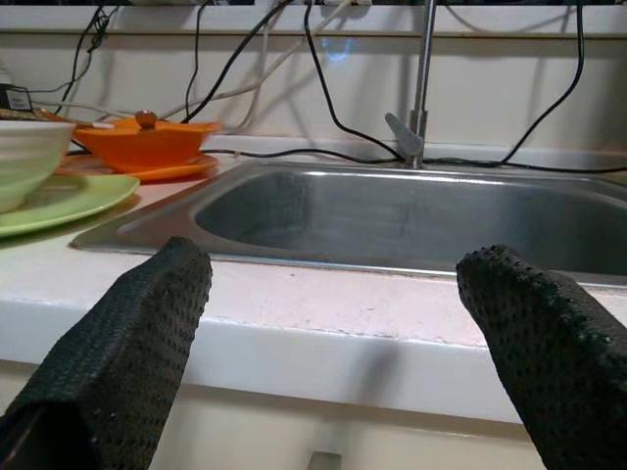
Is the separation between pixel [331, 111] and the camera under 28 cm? no
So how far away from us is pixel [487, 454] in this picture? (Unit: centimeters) 20 cm
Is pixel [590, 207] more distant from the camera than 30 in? no
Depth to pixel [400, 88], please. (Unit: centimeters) 66 cm
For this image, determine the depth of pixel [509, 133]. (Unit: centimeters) 66 cm
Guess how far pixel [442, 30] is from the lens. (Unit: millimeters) 599 mm
